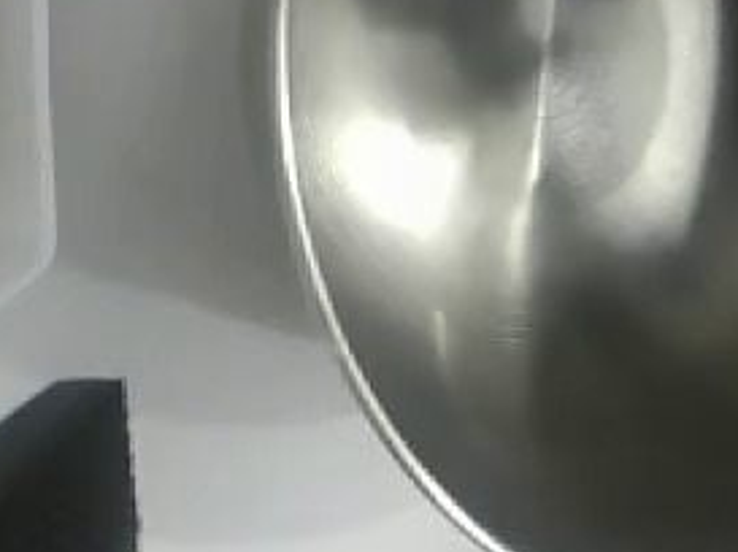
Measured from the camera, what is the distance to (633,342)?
33.1 cm

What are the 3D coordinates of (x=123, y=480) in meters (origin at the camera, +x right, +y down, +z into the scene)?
(-0.020, 0.017, 0.124)

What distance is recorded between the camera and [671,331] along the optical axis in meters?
0.33

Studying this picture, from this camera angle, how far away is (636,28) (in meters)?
0.34

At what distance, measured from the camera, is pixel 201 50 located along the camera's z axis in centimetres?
31.6

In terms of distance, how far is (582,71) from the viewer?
1.133 ft

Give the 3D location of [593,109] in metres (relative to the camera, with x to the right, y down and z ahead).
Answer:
(0.056, -0.042, 0.347)

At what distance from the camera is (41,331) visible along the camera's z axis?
310mm

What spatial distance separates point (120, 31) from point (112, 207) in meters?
0.04

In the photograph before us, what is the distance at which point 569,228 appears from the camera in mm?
350

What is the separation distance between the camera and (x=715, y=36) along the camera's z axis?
0.34 metres

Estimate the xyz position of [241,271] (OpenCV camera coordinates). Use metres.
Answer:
(-0.029, -0.001, 0.328)

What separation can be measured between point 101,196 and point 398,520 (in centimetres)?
11.1

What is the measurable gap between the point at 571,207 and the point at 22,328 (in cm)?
13.3

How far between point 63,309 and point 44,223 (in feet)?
0.06

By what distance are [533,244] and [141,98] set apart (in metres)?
0.10

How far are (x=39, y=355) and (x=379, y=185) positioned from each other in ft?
0.27

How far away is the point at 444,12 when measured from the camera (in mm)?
332
